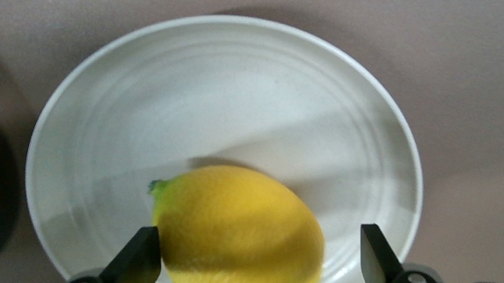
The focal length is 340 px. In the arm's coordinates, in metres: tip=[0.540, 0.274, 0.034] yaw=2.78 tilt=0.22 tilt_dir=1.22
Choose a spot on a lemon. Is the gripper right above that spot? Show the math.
Lemon: at (237, 236)
Spot straight below the gripper: (261, 229)
Offset right in the image ≈ -0.008 m
Offset up in the image ≈ 0.011 m, ignoring height (the point only appears below the landing spot because of the viewpoint)
Image right, in the arm's axes = (cos(yaw), sin(yaw)) = (cos(2.78), sin(2.78)) = (-0.935, 0.354)
Image up, in the arm's axes = (-sin(yaw), cos(yaw)) = (-0.354, -0.935)
Move = offset right · image right + offset up · image up = -0.008 · (-0.935, 0.354) + 0.011 · (-0.354, -0.935) = (0.004, -0.013) m
Goal = tip + move = (0.540, 0.274) + (0.004, -0.013) = (0.544, 0.261) m
Distance to move = √(0.004² + (-0.013)²) = 0.014 m
Lined up (within 0.02 m)? 0.014 < 0.02, so yes
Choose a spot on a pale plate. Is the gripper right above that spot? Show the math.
Pale plate: at (263, 78)
Spot straight below the gripper: (261, 229)
Offset right in the image ≈ 0.002 m
Offset up in the image ≈ 0.066 m
Image right, in the arm's axes = (cos(yaw), sin(yaw)) = (cos(2.78), sin(2.78)) = (-0.935, 0.354)
Image up, in the arm's axes = (-sin(yaw), cos(yaw)) = (-0.354, -0.935)
Move = offset right · image right + offset up · image up = 0.002 · (-0.935, 0.354) + 0.066 · (-0.354, -0.935) = (-0.025, -0.061) m
Goal = tip + move = (0.540, 0.274) + (-0.025, -0.061) = (0.515, 0.213) m
Distance to move = √((-0.025)² + (-0.061)²) = 0.066 m
Lined up (within 0.02 m)? 0.066 ≥ 0.02, so no
